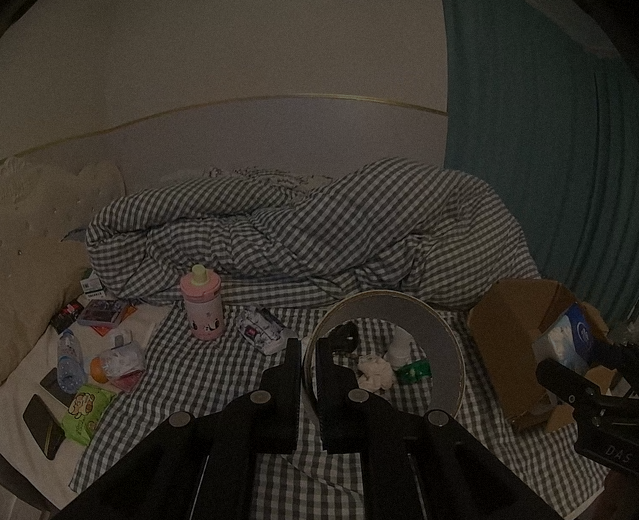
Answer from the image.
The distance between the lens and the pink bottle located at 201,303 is 46.2 cm.
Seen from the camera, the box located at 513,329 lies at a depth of 35.6 cm.
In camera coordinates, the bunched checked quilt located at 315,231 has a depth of 54.3 cm.
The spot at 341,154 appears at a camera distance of 128.5 cm.
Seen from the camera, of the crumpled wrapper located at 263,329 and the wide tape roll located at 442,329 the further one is the crumpled wrapper.
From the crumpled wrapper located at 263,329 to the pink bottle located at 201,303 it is 13.2 cm.
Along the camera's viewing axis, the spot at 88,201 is 98.6 cm out.
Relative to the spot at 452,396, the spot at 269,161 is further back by 119.4 cm.
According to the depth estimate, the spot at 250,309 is 52.5 cm from the camera.
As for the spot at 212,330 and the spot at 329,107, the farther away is the spot at 329,107.
